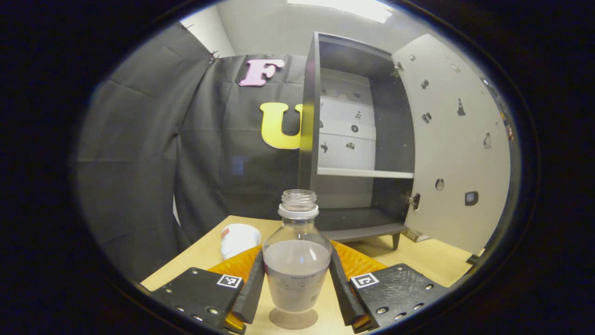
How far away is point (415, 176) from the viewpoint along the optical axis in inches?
15.84

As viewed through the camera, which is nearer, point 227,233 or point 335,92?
point 227,233

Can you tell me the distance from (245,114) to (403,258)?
3.823ft

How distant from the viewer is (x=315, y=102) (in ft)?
1.17

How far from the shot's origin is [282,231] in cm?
11.5

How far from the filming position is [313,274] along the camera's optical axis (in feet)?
0.30

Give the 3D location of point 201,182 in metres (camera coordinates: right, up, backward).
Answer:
(-0.577, -0.079, -0.767)

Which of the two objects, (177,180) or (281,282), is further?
(177,180)

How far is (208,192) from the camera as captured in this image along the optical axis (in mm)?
781

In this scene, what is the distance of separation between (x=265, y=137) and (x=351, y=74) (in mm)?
700

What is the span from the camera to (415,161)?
0.41 meters

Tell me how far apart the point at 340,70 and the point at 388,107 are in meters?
0.40

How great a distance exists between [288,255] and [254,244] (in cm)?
38.6

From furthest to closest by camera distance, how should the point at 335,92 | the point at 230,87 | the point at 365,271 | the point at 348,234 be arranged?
the point at 230,87 > the point at 335,92 > the point at 348,234 > the point at 365,271

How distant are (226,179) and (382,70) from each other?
1.14 metres

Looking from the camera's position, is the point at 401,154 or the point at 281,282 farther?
the point at 401,154

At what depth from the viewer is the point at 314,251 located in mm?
101

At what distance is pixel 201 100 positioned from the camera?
2.492 ft

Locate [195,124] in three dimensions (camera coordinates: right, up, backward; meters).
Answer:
(-0.644, 0.337, -0.753)

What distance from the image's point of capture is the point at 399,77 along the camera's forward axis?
405 millimetres

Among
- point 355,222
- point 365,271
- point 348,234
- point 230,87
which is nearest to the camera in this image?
point 365,271

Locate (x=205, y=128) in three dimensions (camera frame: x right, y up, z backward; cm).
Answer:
(-56.8, 30.2, -76.8)

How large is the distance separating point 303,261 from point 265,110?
90.7cm
